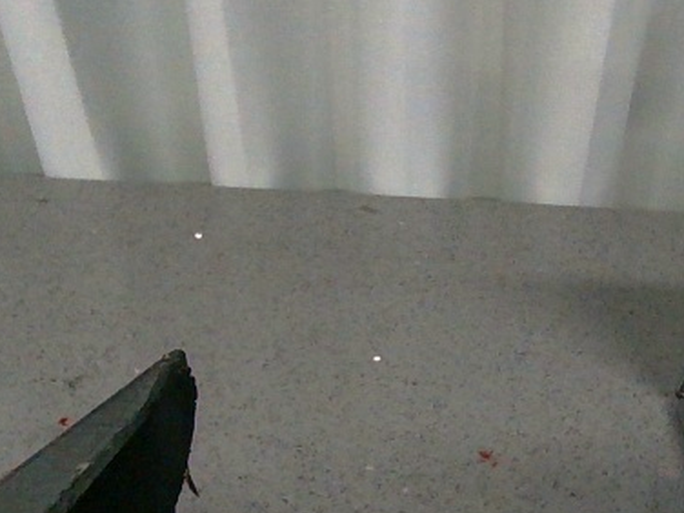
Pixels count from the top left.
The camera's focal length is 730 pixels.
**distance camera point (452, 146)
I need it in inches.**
Approx. 24.3 in.

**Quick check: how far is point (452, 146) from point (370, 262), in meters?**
Approx. 0.134 m.

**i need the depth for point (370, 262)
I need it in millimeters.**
Approx. 564 mm.

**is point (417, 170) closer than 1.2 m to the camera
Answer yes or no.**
Yes.

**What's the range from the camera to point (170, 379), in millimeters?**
Approx. 93 mm.

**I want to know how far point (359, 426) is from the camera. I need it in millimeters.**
Approx. 427 mm.

